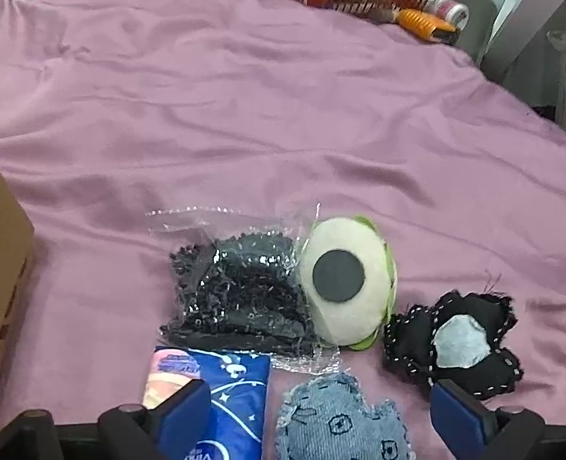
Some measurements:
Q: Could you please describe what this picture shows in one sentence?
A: Several small items, including a clear bag of dark pieces, a blue packet and some fabric plush-like objects, lie on a wrinkled pinkish-purple cloth in front of a gripper.
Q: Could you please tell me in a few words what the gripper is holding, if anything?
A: Nothing, it isn't holding anything.
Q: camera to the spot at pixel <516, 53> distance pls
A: Roughly 0.500 m
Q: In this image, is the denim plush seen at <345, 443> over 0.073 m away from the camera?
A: Yes
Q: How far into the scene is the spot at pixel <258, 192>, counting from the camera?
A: Roughly 0.248 m
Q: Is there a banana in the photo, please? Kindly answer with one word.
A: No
